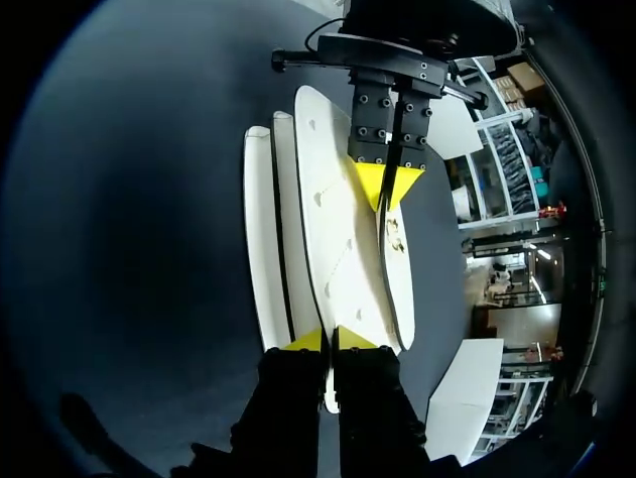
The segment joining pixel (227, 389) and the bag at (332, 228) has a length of 0.130 m.
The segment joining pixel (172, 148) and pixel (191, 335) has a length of 0.123 m.
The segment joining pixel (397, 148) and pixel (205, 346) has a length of 0.185 m.
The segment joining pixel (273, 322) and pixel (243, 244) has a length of 0.058 m.
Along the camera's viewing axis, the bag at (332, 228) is 0.119 m out.
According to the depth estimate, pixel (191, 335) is 0.106 m from the camera.
